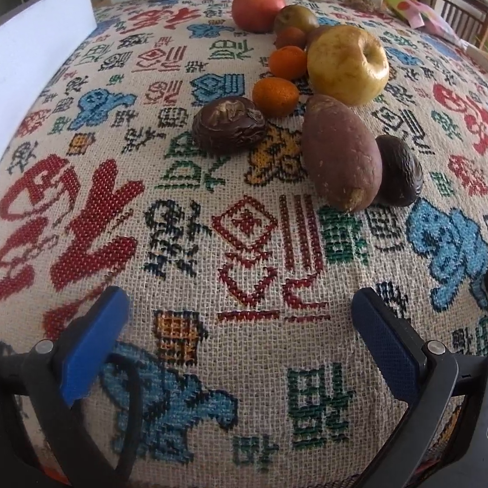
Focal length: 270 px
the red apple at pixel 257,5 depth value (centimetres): 23.0
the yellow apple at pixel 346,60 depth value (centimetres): 14.3
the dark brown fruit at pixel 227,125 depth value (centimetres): 14.0
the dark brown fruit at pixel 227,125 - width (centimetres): 4.2
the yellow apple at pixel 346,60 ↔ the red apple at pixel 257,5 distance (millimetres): 163
